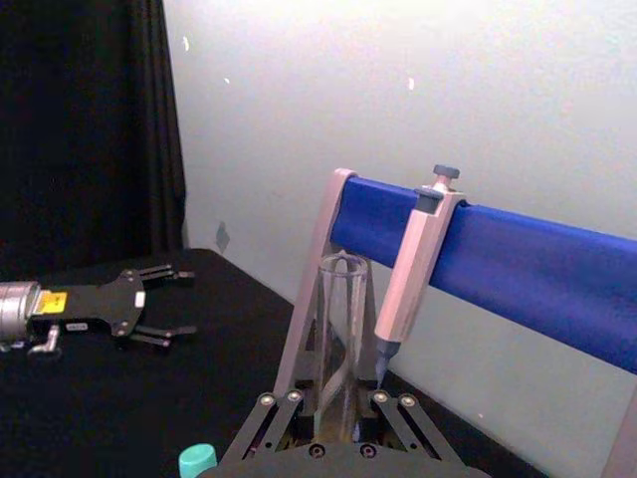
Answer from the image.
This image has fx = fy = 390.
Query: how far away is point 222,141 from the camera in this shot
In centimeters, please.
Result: 79.8 cm.
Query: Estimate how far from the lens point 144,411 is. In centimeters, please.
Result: 43.4 cm.
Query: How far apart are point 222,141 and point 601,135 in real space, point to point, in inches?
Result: 25.7 in.
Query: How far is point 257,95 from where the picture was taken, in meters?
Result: 0.674 m.
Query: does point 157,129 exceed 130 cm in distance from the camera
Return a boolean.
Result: False
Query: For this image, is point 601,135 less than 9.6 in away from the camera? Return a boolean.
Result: False
